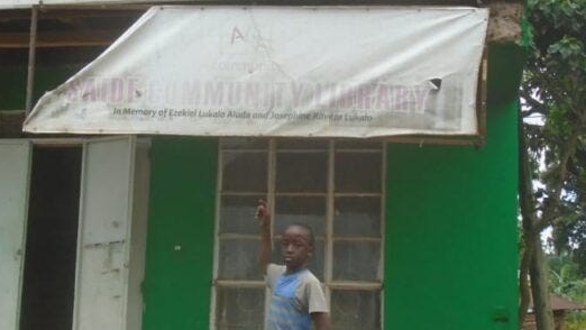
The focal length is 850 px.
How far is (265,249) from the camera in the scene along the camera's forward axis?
15.1 ft

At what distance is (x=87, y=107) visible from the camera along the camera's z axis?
4.46 m

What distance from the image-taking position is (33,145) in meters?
6.11

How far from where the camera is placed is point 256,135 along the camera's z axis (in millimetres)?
4361

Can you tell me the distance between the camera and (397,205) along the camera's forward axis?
553cm

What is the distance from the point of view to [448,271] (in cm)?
541

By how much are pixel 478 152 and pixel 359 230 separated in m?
0.93

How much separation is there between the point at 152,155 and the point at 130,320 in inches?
43.9

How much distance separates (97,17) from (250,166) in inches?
56.2

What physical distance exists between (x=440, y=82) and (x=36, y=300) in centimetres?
507

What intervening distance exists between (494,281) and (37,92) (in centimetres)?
345

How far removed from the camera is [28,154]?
6.08m

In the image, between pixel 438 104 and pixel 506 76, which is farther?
pixel 506 76

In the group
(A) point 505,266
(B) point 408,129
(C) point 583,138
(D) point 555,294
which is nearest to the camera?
(B) point 408,129

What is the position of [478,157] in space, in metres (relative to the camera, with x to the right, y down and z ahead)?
(1.20, -0.05, 5.46)

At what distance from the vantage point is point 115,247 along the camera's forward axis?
5670mm

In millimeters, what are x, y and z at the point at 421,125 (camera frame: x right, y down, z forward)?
(642, -199, 4220)

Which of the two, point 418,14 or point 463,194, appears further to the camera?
point 463,194

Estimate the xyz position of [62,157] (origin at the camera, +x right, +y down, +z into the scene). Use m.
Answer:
(-2.10, -0.07, 7.77)

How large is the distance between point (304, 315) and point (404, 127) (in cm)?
105

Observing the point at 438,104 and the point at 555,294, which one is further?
the point at 555,294

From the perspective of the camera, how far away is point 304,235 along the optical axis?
4166 mm

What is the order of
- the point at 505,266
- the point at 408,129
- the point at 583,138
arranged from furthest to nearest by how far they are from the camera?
1. the point at 583,138
2. the point at 505,266
3. the point at 408,129
